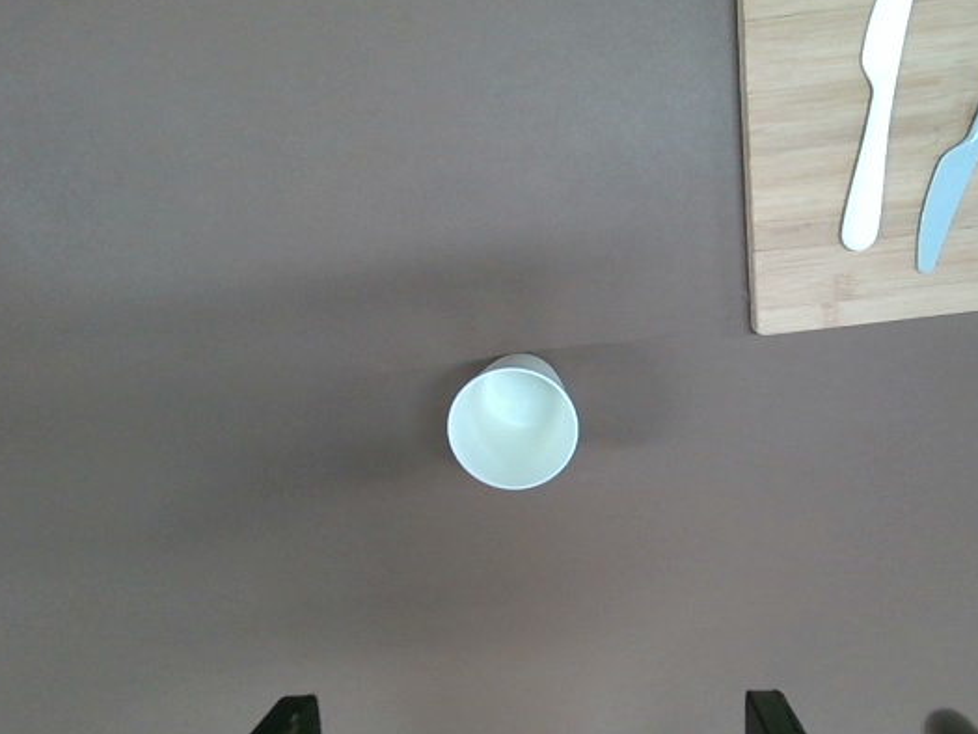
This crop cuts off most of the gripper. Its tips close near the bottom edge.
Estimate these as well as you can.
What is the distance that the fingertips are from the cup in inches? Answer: About 13.4 in.
